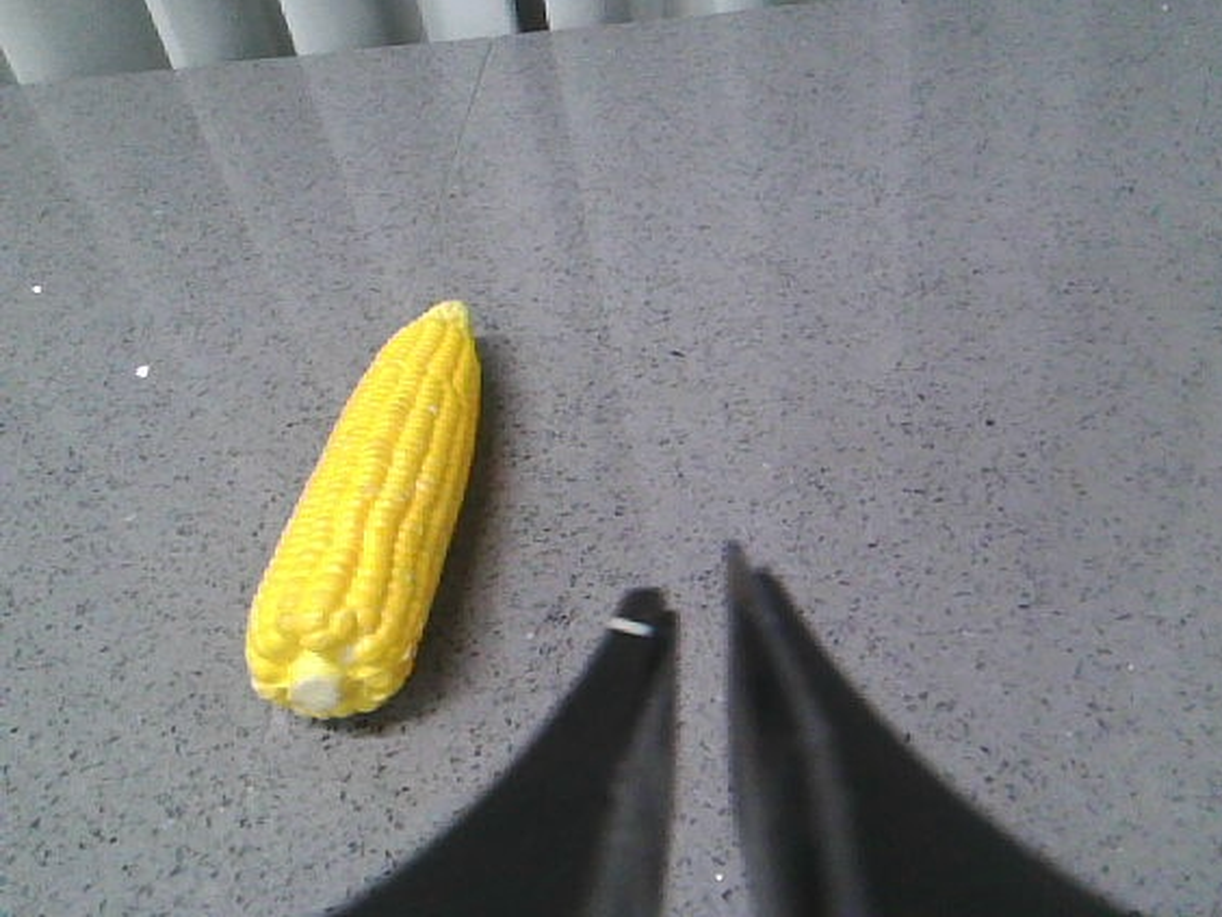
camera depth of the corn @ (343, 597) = 29 centimetres.
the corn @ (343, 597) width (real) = 5 centimetres.
